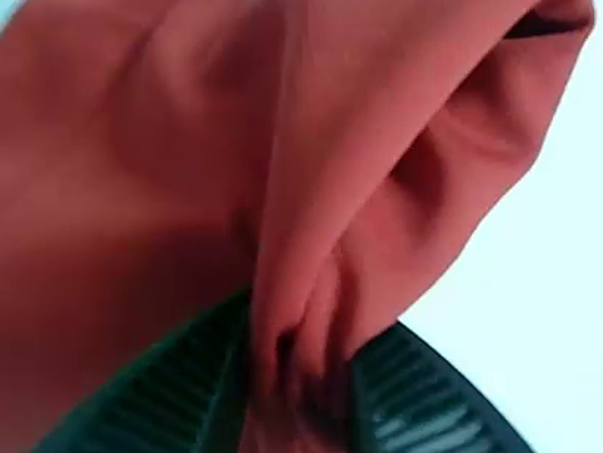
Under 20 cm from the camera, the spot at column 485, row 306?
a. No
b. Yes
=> a
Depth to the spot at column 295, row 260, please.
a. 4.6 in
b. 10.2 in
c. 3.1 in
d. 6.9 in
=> a
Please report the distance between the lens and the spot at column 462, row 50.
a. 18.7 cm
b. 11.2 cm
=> b
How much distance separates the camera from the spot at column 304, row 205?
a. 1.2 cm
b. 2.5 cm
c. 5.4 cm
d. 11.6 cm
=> d
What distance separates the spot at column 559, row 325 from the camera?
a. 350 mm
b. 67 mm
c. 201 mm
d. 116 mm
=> a
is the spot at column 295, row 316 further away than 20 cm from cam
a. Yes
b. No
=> b
